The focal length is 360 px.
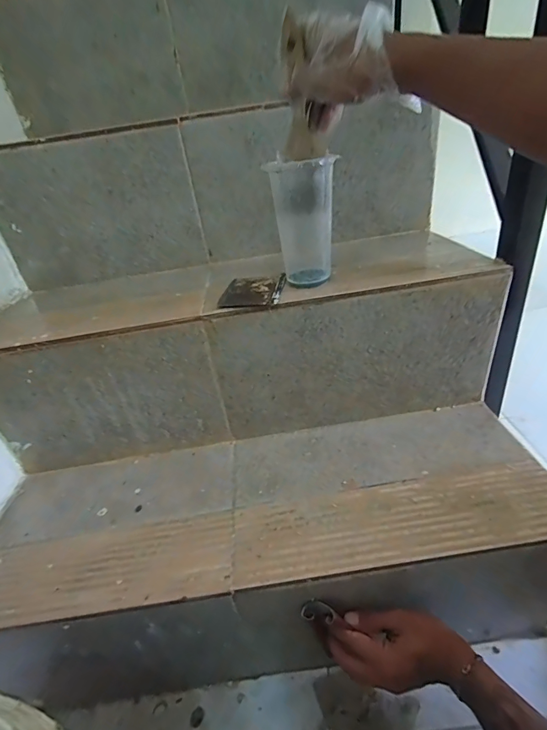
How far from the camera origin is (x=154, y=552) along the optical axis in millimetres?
427

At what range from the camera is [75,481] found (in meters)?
0.535

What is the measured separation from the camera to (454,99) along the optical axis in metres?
0.299

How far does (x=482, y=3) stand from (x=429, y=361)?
51.5 cm

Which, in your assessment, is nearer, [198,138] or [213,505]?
[213,505]

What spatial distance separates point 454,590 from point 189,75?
98.3 cm

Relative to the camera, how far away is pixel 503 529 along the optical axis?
39.7cm

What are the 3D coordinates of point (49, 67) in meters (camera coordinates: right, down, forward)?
(-0.394, -0.523, 0.636)

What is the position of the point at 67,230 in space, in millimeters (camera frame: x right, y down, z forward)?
(-336, -219, 590)

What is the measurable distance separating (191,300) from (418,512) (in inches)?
15.58

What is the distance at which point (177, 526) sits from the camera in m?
0.453

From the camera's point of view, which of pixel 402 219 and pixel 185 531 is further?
pixel 402 219

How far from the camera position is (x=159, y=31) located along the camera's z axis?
24.48 inches

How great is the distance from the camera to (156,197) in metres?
0.580

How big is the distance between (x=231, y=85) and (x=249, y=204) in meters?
0.280

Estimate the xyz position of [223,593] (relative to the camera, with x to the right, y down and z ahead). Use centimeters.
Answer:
(-5.2, 24.1, 38.2)

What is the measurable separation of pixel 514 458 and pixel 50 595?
582 millimetres

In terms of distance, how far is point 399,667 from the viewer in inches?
14.27

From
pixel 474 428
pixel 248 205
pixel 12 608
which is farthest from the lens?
pixel 248 205

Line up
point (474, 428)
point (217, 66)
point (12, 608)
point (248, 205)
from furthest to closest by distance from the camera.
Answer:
point (217, 66), point (248, 205), point (474, 428), point (12, 608)

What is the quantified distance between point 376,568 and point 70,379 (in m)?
0.440

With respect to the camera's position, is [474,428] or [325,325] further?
[474,428]

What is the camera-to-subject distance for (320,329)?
18.80 inches
